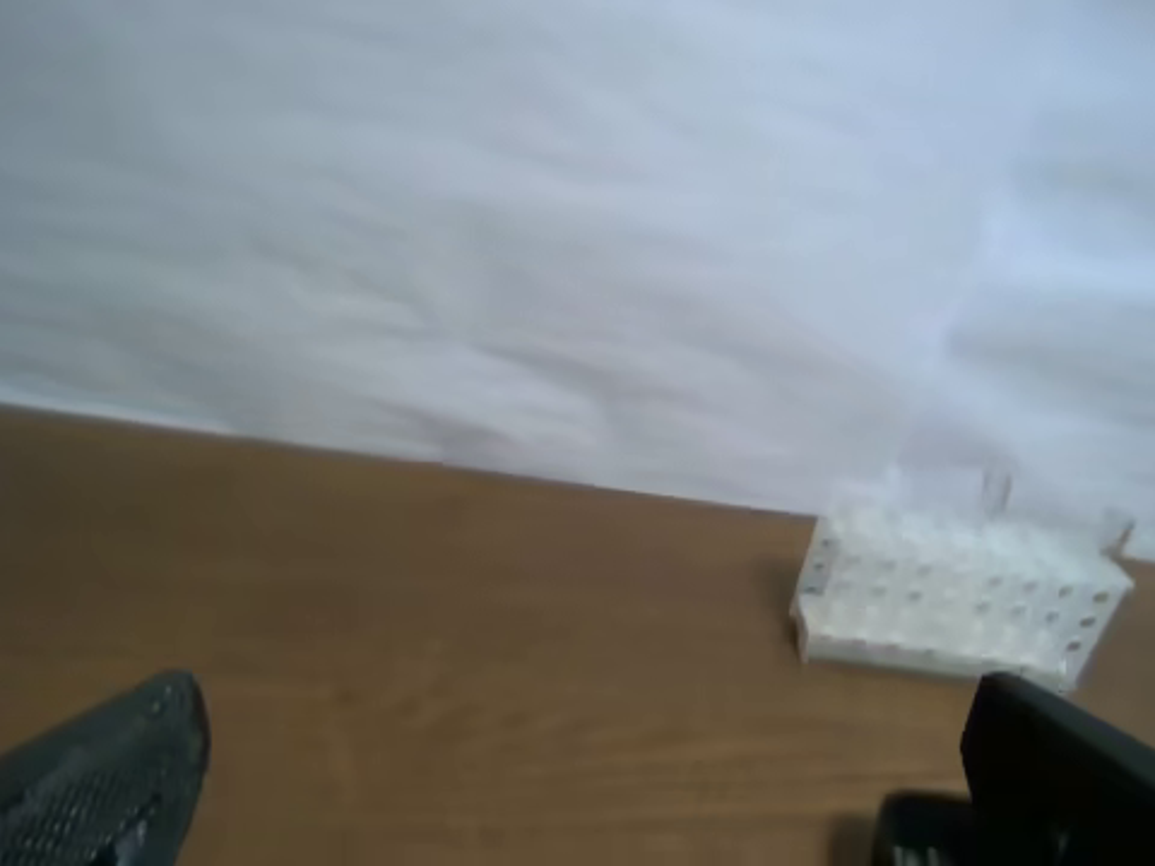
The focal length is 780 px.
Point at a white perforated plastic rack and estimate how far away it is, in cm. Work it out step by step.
Location: (942, 592)
Endpoints: (803, 575), (1111, 613)
Apparent span = √((1111 - 803)² + (613 - 575)²) = 310 px
Physical span ≈ 18.6 cm
Distance from the camera = focal length × physical span / apparent span = 780 × 18.6 / 310 = 46.8 cm
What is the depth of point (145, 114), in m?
0.54
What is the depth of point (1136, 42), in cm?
50.7
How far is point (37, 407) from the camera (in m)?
0.64
